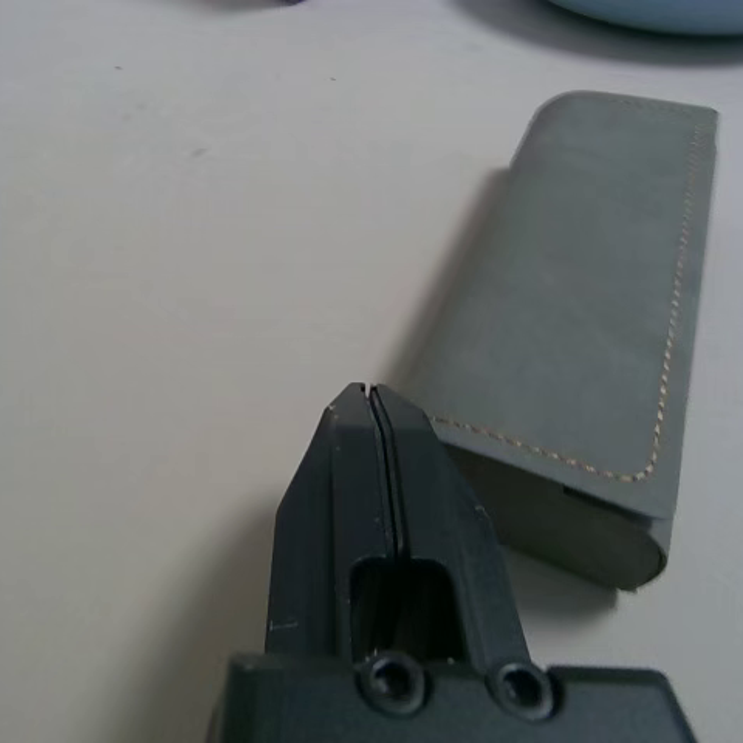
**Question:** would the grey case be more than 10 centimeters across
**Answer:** No

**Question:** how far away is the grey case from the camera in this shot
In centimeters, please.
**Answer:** Around 13.6 centimeters

